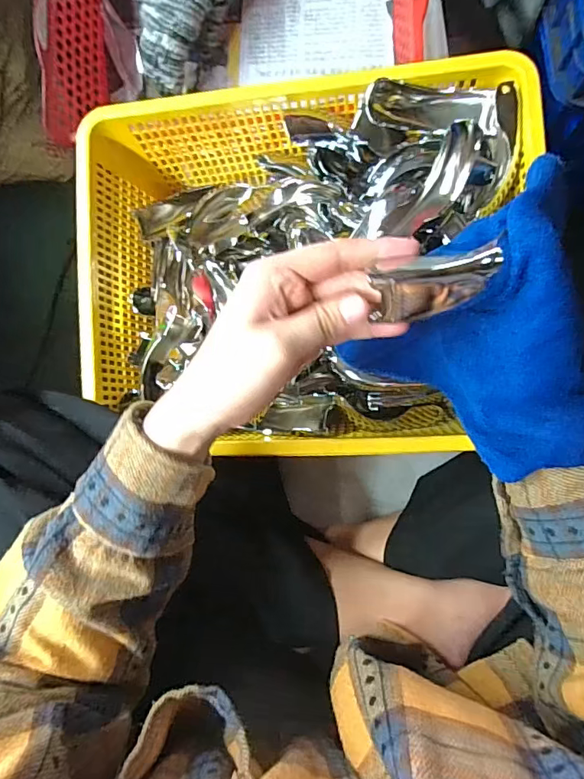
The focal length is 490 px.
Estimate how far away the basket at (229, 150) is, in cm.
44.8
